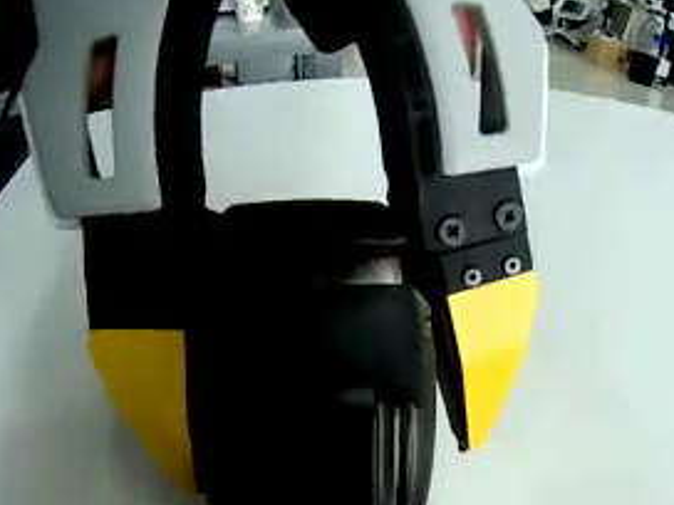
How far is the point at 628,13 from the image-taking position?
372.9 cm

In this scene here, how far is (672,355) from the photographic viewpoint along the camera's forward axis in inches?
7.60

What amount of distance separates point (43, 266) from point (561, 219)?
27.8 centimetres

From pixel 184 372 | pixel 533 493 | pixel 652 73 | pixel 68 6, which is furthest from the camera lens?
pixel 652 73

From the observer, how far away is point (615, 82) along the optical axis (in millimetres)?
3457

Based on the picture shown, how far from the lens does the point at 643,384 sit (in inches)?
7.04

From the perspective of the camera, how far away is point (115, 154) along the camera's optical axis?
0.298 ft

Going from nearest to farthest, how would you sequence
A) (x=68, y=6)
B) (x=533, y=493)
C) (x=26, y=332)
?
(x=68, y=6), (x=533, y=493), (x=26, y=332)

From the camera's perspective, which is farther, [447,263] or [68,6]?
[447,263]

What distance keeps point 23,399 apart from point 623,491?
221 millimetres

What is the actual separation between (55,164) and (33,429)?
121mm

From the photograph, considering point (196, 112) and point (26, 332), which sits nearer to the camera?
point (196, 112)

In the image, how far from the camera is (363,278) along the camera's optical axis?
0.09m

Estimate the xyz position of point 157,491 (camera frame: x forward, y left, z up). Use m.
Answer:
(0.142, 0.056, -0.071)

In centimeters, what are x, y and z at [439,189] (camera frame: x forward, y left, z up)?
(10.1, -2.0, 1.3)

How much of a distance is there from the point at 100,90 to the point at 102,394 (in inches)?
4.91

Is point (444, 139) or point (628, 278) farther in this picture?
point (628, 278)

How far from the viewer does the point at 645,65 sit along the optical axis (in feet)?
11.91

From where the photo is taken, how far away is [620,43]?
3731mm

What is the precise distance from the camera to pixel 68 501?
13.7cm

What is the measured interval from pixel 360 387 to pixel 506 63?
0.07 metres

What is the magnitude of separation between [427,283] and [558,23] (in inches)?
201.92

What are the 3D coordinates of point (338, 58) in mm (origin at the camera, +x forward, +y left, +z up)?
(946, -6, 371)
